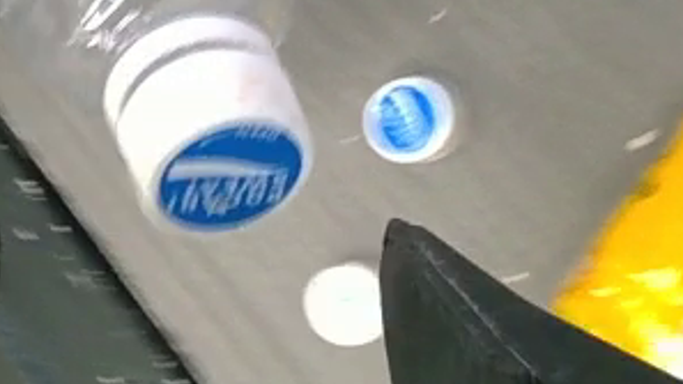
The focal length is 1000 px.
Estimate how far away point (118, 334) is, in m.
0.433
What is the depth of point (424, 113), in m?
0.343
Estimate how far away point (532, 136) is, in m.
0.337
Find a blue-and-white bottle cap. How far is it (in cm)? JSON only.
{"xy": [410, 120], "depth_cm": 34.5}
